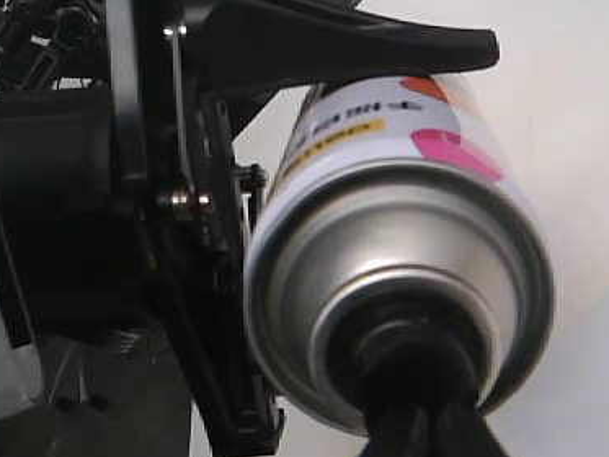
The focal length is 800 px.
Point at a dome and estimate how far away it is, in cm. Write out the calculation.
Pixel: (389, 270)
Edges: (245, 275), (537, 226)
Span in pixels = sqrt((537 - 245)^2 + (275 - 226)^2) = 296 px
Physical span: about 5.2 cm
Distance from the camera = focal length * physical span / span in pixels = 800 * 5.2 / 296 = 14.1 cm
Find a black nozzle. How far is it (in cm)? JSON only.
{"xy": [407, 350], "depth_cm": 12.4}
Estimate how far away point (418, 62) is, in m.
0.20
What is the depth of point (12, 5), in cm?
264.1
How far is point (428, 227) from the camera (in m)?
0.14
